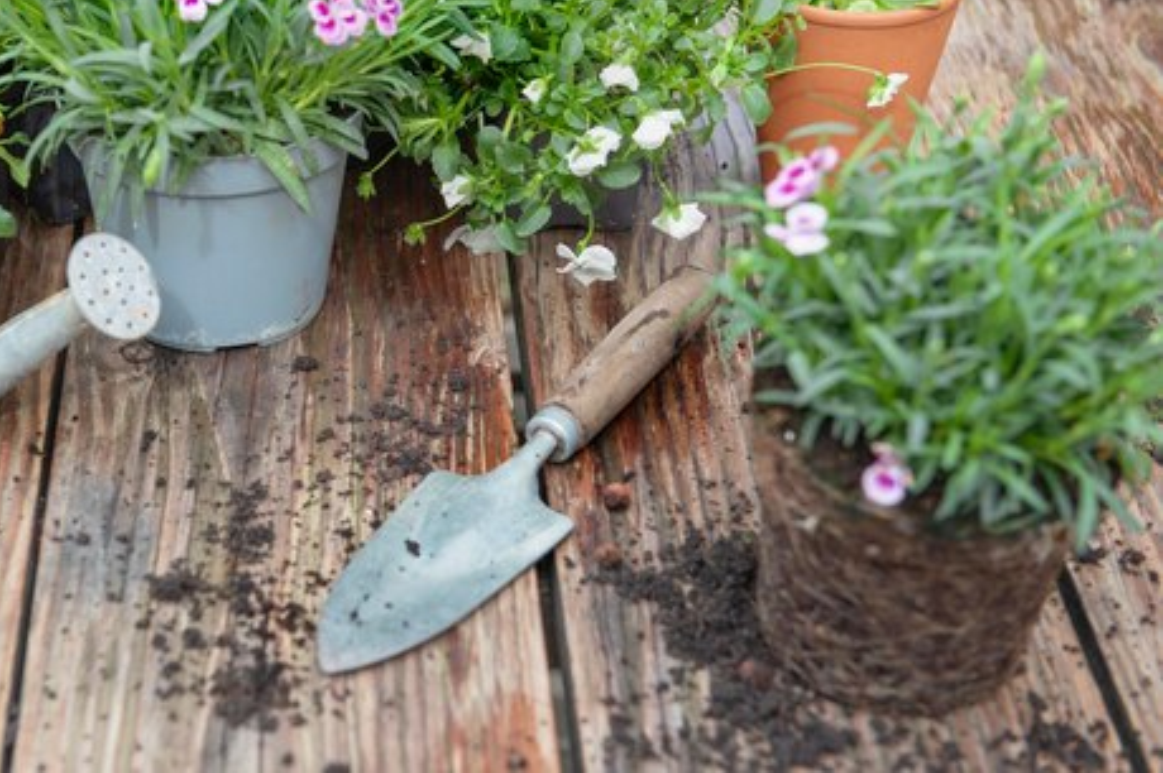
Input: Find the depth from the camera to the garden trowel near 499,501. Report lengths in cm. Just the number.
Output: 122.4
